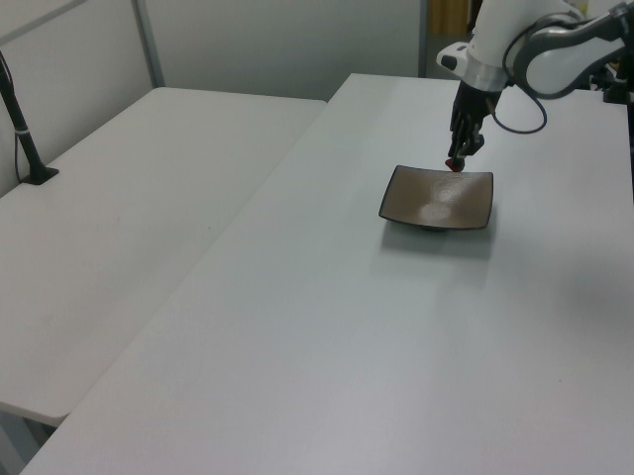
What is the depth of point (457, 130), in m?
1.157
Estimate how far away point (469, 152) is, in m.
1.131
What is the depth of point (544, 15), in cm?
94.2
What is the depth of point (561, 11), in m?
0.933
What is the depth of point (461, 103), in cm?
107.8
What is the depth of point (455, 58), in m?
1.043
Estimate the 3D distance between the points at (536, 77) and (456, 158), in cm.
29.4
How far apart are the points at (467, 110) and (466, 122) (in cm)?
3.6
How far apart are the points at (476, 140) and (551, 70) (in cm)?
22.1
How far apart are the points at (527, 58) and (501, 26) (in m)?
0.089
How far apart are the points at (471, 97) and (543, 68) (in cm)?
18.4
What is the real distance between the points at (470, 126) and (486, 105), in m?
0.049
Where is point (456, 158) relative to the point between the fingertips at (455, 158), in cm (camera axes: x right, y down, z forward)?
-0.4, 0.3, -2.5
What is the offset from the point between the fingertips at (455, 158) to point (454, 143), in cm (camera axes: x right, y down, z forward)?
-0.5, -2.7, -1.2
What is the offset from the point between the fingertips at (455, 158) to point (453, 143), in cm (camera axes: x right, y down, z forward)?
-0.7, -2.7, -1.3
